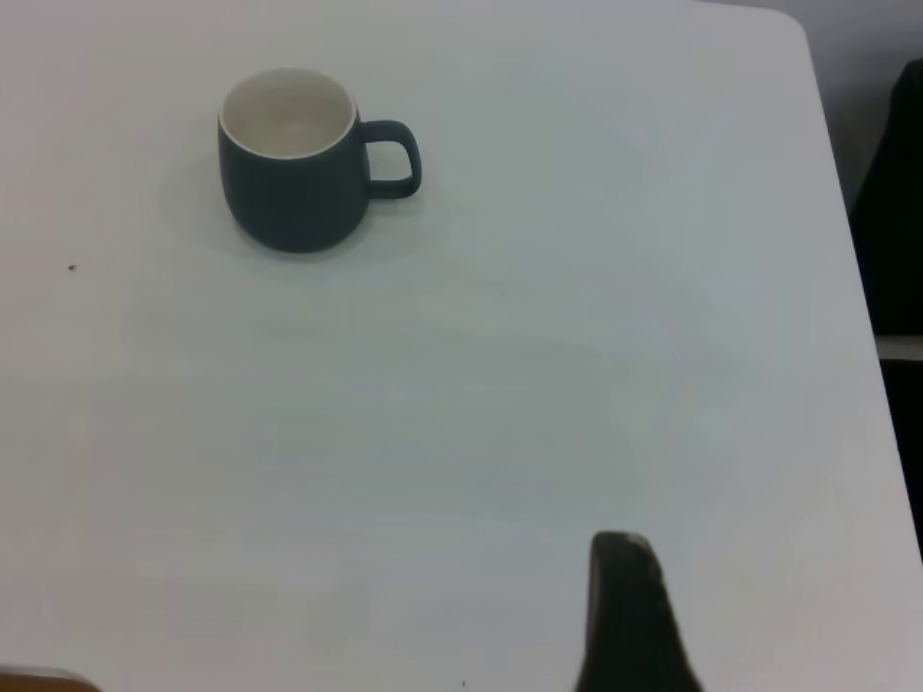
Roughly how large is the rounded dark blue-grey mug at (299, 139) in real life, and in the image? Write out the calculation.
Real size ≈ 11.0 cm
Edge pixels: (256, 73), (355, 226)
Apparent size = √((355 - 256)² + (226 - 73)²) = 182 px
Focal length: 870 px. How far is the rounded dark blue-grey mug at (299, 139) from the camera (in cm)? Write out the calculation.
Depth = focal length · real size / apparent size = 870 · 11.0 / 182 = 52.6 cm
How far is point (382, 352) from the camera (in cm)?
54.2
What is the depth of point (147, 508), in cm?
48.3
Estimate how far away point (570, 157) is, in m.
0.636
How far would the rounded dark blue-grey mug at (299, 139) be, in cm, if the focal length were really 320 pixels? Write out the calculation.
Depth = focal length · real size / apparent size = 320 · 11.0 / 182 = 19.3 cm
